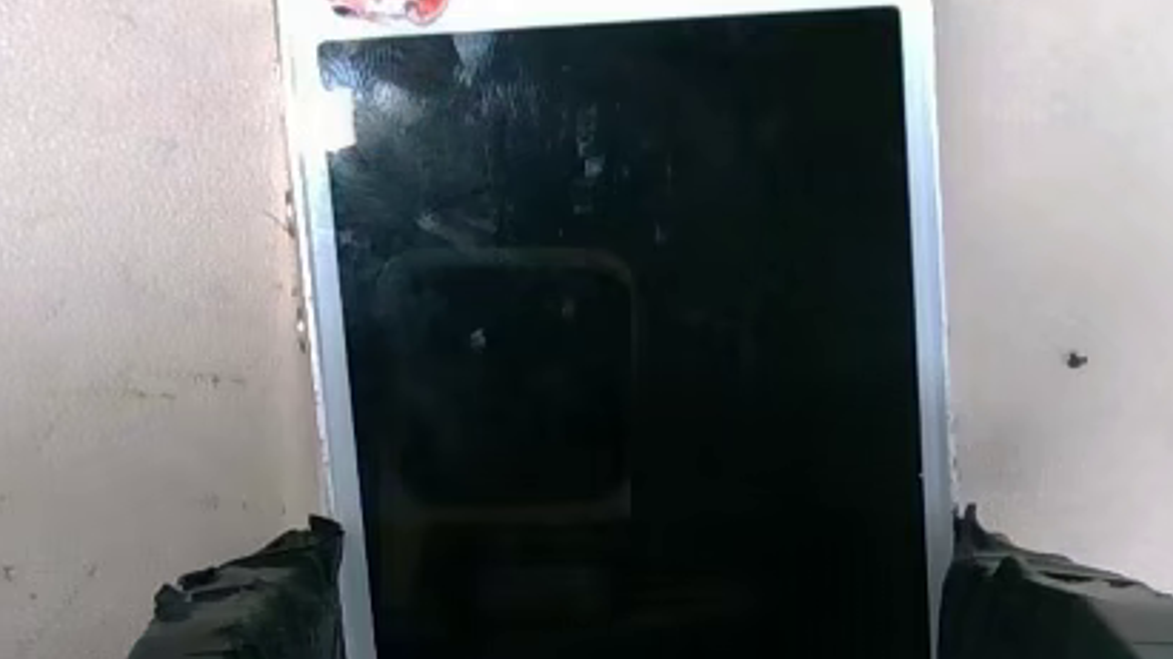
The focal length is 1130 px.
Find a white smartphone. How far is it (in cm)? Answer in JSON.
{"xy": [612, 64], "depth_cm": 9.1}
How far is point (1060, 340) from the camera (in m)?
0.115
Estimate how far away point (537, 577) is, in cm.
9.5
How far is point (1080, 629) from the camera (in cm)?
7.5
